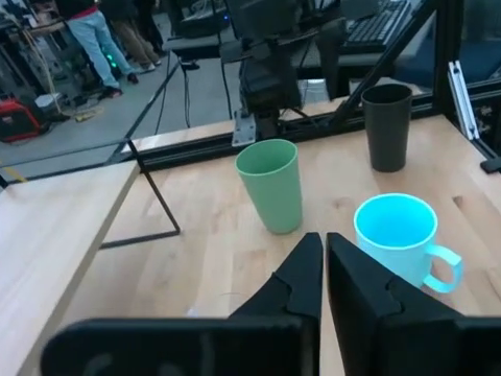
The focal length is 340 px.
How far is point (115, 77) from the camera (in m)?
4.078
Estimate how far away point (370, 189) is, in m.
0.551
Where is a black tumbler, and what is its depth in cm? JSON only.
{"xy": [396, 103], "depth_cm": 49.1}
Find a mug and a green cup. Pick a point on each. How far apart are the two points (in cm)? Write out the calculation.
Mug: pixel (396, 222), depth ≈ 40.3 cm
Green cup: pixel (270, 189), depth ≈ 44.1 cm
Offset in the image plane ≈ 15.7 cm
Depth offset = 44.1 − 40.3 = 3.8 cm
Straight-line distance = √(offset in the image plane² + depth offset²) = √(15.7² + 3.8²) = 16.2 cm
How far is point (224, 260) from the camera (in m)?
0.487
